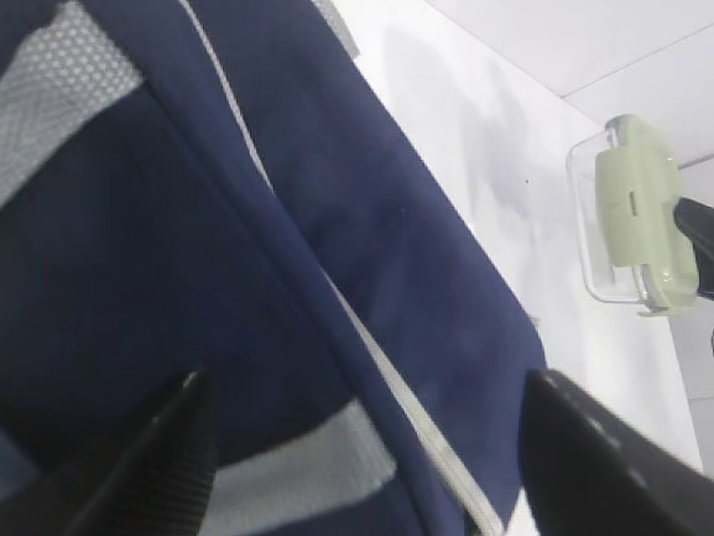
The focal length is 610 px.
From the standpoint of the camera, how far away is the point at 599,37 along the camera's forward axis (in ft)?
2.24

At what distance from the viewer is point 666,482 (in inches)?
3.11

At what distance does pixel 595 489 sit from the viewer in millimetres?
88

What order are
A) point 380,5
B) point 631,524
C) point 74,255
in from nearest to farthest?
1. point 631,524
2. point 74,255
3. point 380,5

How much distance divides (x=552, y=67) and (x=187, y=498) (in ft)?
2.37

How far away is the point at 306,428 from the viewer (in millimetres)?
151

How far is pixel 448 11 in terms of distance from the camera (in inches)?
24.42

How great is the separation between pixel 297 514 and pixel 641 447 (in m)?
0.09

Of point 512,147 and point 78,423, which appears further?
point 512,147

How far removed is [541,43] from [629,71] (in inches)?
5.49

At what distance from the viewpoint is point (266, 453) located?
154mm

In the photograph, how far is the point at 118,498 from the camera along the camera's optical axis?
0.08 m

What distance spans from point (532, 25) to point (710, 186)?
18.19 inches

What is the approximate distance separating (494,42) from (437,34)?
0.12 metres

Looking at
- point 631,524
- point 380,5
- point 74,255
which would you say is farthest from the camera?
point 380,5

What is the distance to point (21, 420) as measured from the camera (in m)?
0.15

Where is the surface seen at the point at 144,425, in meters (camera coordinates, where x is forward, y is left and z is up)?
(0.094, 0.032, -0.024)

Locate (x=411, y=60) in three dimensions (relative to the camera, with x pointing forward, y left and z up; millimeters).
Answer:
(534, -48, 184)

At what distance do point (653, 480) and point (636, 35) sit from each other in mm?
725

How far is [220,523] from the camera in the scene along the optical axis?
0.498 ft

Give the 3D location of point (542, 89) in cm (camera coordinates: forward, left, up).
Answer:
(72.4, -22.1, 21.3)

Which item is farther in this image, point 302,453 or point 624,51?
point 624,51
